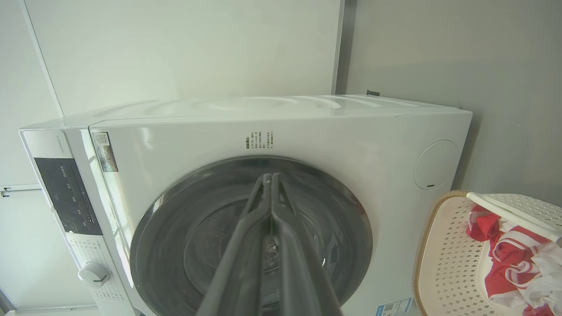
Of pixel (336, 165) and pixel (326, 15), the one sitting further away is pixel (326, 15).
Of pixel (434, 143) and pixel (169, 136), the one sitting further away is pixel (434, 143).
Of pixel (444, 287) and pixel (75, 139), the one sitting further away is pixel (444, 287).
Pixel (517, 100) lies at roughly 37.6 cm from the camera.
